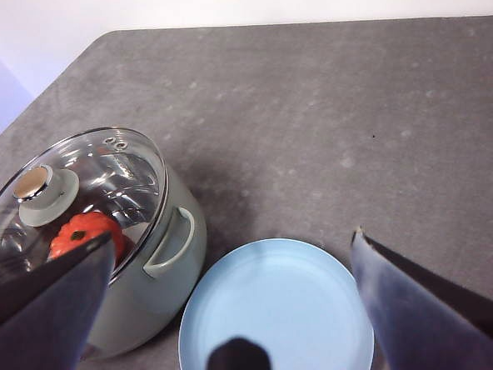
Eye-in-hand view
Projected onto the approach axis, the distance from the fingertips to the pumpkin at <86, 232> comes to 26.4 cm.
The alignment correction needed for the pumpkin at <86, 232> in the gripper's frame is 16.9 cm to the left and 15.4 cm down.
